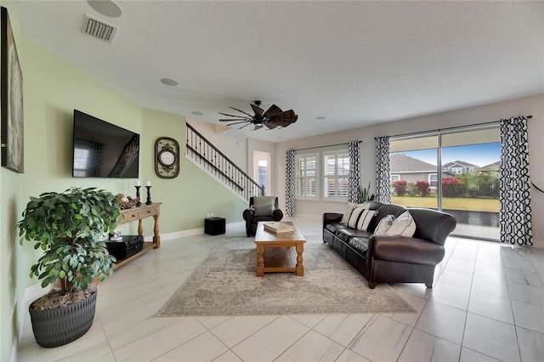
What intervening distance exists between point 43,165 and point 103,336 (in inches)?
82.2

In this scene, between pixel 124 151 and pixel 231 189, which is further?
pixel 231 189

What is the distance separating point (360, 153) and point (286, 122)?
337cm

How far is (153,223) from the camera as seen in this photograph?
4430 mm

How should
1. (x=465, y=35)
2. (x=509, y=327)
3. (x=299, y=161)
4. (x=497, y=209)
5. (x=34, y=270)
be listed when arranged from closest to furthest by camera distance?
1. (x=34, y=270)
2. (x=509, y=327)
3. (x=465, y=35)
4. (x=497, y=209)
5. (x=299, y=161)

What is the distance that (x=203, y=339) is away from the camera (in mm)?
1706

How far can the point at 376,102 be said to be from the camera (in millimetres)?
4141

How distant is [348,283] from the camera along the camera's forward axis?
2604 millimetres

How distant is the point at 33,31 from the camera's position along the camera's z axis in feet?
7.11

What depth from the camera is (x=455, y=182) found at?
4828 mm

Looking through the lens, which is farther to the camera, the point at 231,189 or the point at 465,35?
the point at 231,189

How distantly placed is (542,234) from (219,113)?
259 inches

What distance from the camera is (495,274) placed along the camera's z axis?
2.88 meters

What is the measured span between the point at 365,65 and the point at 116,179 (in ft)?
14.2

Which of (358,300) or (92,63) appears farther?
(92,63)

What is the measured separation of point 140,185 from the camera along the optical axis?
4.11 m

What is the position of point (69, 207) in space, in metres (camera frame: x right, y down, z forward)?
(-1.55, 0.20, 1.62)

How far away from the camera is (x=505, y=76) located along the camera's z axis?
3152 mm

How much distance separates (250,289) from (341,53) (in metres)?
3.00

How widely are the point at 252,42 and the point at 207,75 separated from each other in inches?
39.3

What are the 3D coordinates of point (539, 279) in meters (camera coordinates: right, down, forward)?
(3.43, 1.26, 2.72)

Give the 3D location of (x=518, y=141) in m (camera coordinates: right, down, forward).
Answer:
(4.65, -0.75, 4.00)

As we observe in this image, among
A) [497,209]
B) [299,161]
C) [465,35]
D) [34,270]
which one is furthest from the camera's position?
[299,161]
